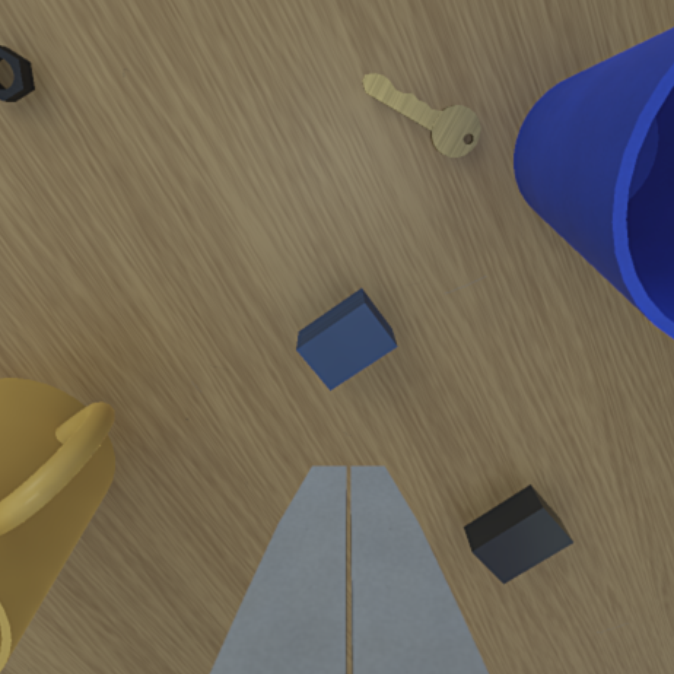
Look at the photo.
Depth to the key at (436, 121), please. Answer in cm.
20 cm.

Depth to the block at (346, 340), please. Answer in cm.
22 cm.

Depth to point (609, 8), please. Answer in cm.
19 cm.

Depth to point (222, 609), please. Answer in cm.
30 cm.

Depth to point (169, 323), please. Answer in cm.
23 cm.

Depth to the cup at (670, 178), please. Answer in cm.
20 cm.

